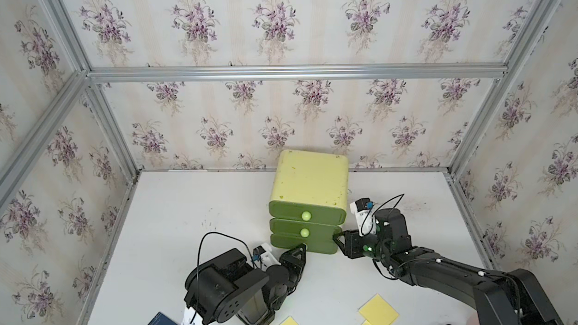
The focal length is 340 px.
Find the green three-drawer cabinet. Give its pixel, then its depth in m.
(309, 190), 0.883 m
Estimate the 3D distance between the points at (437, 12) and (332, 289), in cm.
78.4
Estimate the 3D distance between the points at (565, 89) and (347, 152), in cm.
61.6
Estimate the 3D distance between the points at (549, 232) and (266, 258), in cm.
74.3
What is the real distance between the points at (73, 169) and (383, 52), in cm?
92.9
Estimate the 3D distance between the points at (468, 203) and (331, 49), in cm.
72.3
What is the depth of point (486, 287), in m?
0.483
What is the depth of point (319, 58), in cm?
97.0
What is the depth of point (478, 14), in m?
0.874
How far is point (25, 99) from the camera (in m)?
0.760
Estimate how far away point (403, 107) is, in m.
1.093
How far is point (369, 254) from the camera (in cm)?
80.5
